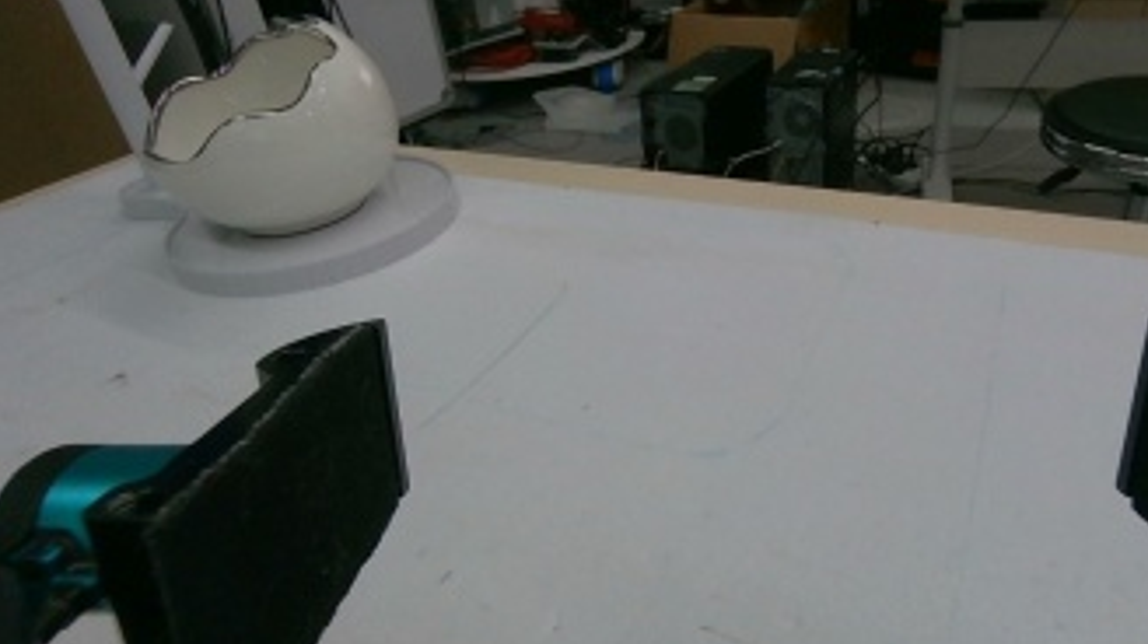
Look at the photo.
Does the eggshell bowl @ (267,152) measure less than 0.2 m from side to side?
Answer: Yep
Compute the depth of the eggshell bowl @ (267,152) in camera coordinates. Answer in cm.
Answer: 38.4 cm
